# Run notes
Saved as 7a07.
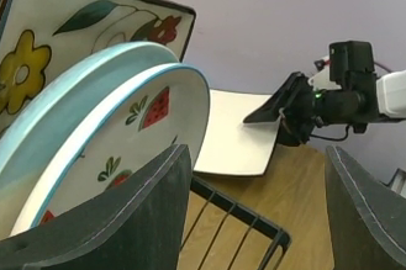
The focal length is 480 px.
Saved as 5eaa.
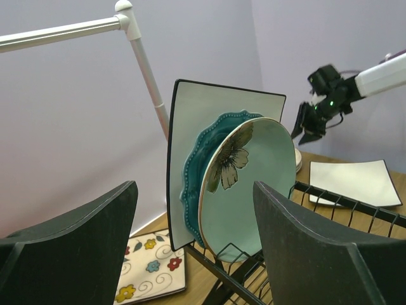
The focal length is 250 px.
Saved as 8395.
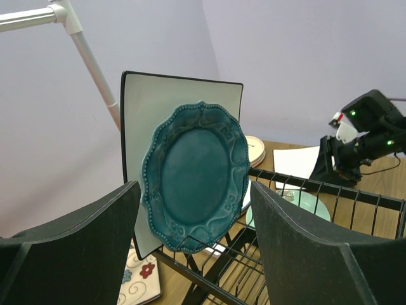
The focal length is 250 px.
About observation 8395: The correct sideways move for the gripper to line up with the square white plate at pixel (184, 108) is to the left.
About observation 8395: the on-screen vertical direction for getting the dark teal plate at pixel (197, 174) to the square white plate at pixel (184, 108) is up
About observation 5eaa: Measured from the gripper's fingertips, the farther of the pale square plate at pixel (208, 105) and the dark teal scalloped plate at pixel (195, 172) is the pale square plate.
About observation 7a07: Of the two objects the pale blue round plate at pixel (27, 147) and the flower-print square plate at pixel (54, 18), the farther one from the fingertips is the flower-print square plate.
